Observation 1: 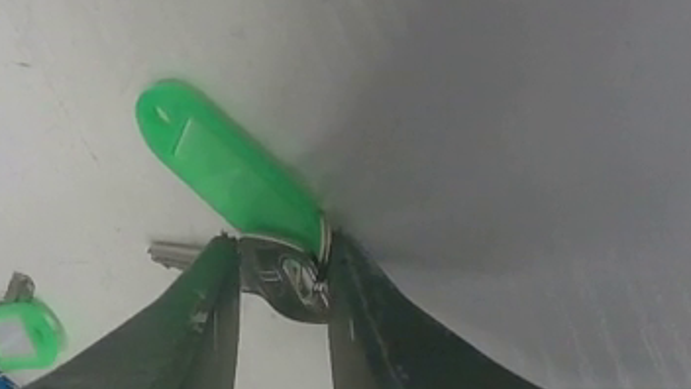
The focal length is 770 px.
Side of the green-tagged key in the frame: left.
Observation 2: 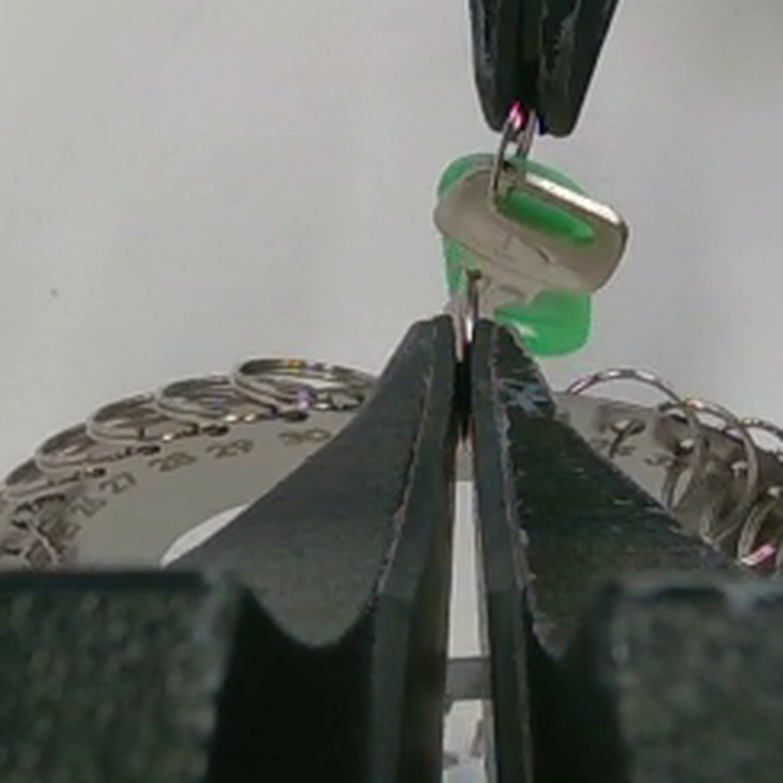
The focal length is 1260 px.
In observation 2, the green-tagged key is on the right.
